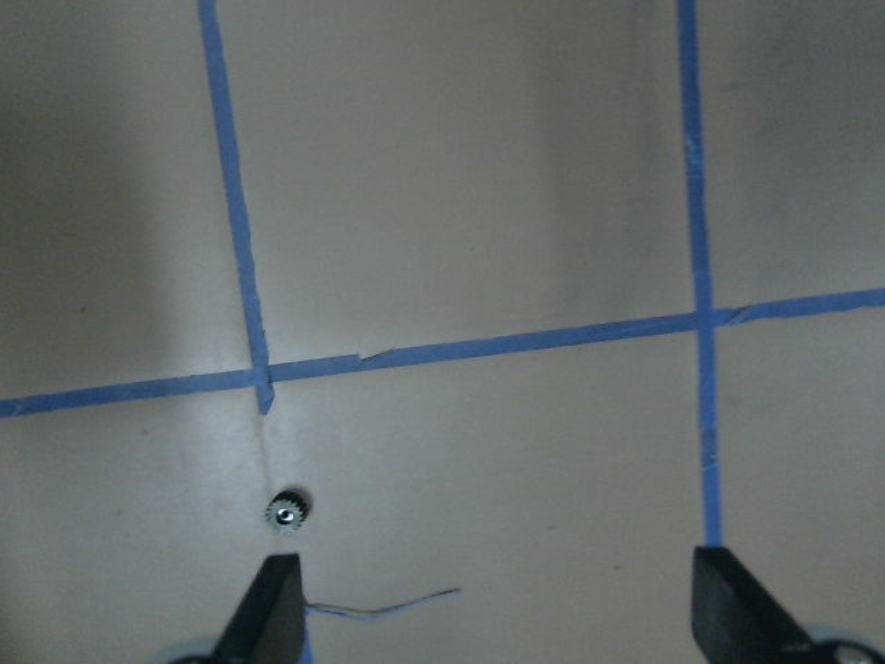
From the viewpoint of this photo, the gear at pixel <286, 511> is 36.7 centimetres away.
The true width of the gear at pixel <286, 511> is 2.5 centimetres.
